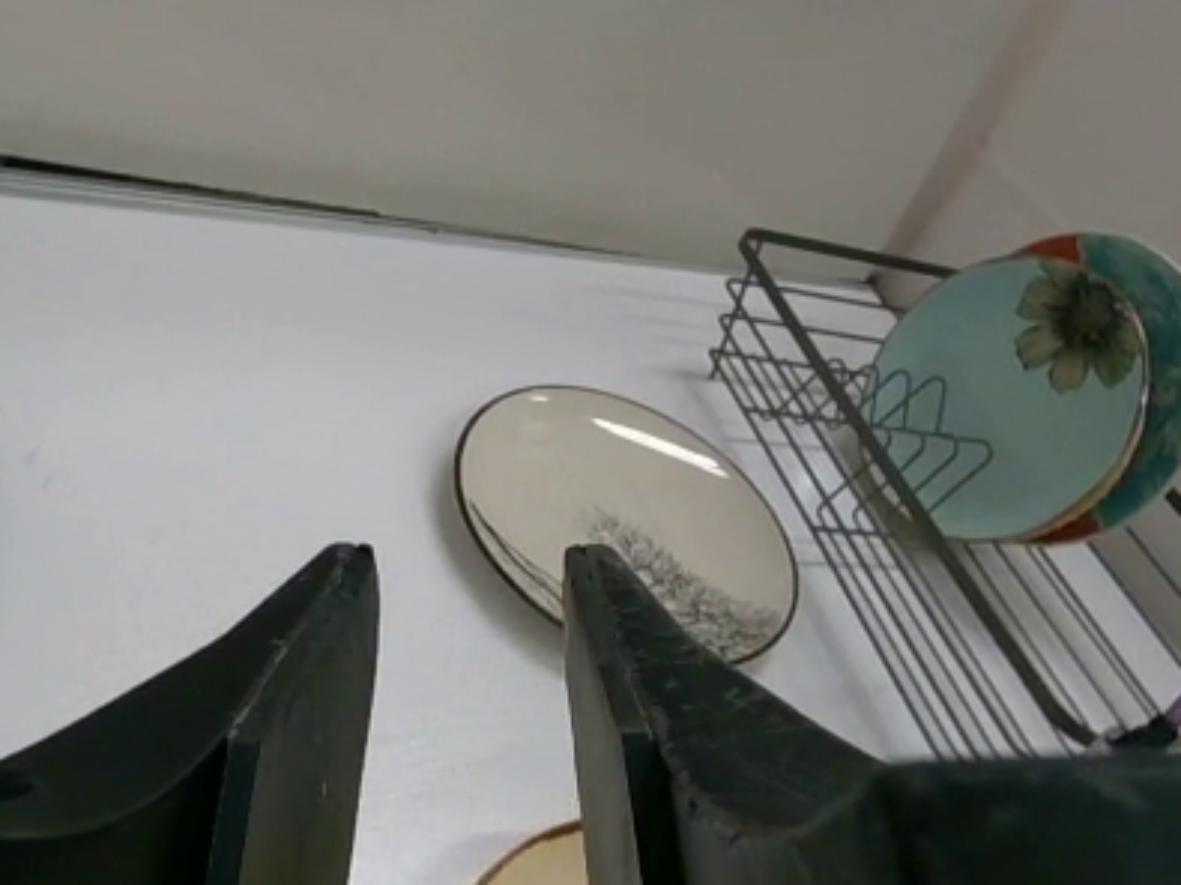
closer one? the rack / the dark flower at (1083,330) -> The rack
